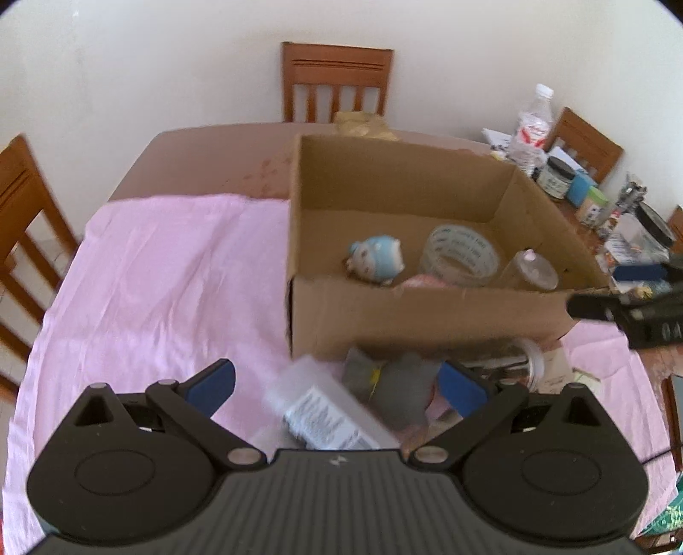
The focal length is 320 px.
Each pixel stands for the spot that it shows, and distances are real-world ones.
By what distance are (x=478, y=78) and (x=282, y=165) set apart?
41.13 inches

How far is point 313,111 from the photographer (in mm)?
979

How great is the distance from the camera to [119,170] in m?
1.04

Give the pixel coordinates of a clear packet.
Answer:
(329, 410)

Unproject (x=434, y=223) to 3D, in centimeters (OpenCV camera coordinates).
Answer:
(12.9, -8.5, 40.7)

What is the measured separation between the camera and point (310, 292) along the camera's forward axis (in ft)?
0.61

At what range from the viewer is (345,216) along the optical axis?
39.1cm

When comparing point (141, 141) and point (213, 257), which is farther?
point (141, 141)

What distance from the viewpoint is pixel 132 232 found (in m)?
0.33

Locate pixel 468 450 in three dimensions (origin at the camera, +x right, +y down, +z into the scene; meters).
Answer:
(0.029, 0.036, 0.060)

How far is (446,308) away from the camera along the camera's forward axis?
0.654 ft

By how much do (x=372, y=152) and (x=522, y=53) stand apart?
3.988 feet

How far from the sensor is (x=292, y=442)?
0.570 feet

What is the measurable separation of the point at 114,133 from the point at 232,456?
4.480 ft

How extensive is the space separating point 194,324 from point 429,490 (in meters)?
0.26

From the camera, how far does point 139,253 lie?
0.31 metres

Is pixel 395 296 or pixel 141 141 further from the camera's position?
pixel 141 141

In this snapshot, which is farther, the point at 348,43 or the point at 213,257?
the point at 348,43
